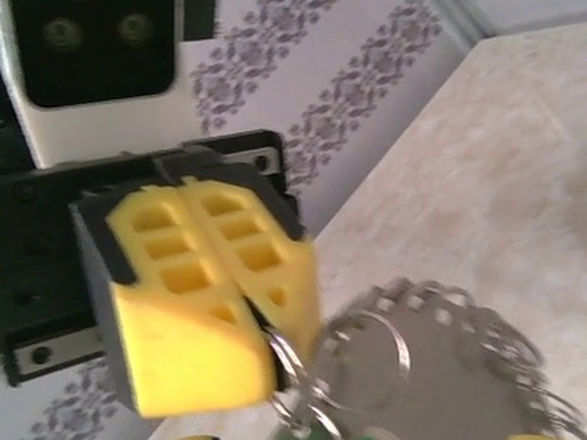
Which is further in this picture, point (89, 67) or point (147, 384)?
point (89, 67)

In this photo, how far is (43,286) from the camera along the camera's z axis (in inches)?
7.24

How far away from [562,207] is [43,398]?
0.620 meters

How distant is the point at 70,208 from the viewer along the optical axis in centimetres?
18.0

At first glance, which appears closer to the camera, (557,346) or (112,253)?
(112,253)

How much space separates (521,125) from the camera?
58.6 cm

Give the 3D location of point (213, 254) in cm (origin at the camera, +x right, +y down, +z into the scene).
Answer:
(-1.9, 0.8, 15.1)

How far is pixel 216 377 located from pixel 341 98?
712mm

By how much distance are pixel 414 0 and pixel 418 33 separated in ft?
0.142

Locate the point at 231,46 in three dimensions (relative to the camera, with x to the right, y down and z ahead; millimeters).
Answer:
(-74, -209, 764)

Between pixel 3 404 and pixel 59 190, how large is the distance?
0.664 meters

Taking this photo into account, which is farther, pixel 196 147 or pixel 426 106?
pixel 426 106

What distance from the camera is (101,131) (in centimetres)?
19.0

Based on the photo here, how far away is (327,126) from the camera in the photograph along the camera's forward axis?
2.679 ft

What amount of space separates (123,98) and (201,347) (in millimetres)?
86

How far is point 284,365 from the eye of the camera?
131 mm

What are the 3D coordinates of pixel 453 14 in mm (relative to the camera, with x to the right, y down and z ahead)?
(218, -279, 829)

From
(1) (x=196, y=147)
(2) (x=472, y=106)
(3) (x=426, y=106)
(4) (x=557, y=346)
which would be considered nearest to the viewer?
(1) (x=196, y=147)

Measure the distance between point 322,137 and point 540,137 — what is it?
1.083 ft

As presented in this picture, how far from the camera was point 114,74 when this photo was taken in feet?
0.588

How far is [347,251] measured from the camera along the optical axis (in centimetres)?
68.7

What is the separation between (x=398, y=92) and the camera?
32.99 inches

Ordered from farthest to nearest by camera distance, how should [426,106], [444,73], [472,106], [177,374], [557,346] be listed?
[444,73] → [426,106] → [472,106] → [557,346] → [177,374]
